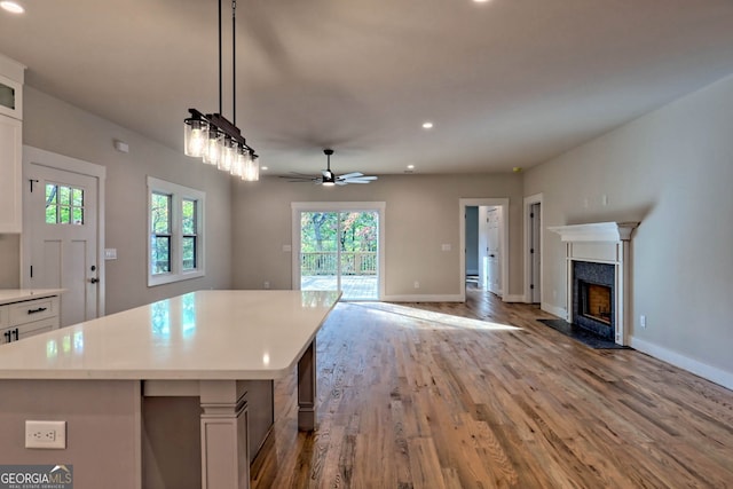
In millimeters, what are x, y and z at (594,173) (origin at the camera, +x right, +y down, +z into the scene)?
(3016, -937, 5148)

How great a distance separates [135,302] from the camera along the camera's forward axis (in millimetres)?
4852

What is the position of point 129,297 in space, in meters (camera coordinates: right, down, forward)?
(-2.88, 0.64, 4.74)

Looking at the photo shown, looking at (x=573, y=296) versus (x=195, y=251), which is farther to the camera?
(x=195, y=251)

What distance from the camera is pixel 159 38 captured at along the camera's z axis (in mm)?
2570

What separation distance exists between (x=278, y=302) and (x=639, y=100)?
381 centimetres

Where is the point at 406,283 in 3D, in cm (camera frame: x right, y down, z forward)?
(80, 78, 785)

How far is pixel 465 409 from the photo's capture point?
2.81 m

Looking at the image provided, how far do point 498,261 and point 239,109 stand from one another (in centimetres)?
636

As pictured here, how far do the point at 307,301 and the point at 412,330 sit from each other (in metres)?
3.17

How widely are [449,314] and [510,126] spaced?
3.21 metres

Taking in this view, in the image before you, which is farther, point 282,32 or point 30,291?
point 30,291

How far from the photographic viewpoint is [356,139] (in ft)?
16.7

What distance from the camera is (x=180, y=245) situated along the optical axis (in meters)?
5.89

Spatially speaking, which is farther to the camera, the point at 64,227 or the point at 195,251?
the point at 195,251

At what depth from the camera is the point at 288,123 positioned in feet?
14.4

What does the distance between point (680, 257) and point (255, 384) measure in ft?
13.0

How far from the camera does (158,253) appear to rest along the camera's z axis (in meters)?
5.57

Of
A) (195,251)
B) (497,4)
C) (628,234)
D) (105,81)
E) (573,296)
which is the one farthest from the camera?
(195,251)

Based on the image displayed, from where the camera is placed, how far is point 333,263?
8047mm

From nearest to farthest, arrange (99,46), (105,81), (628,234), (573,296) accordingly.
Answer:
(99,46)
(105,81)
(628,234)
(573,296)

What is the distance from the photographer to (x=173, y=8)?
2236 mm

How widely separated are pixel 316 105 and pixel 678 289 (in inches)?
154
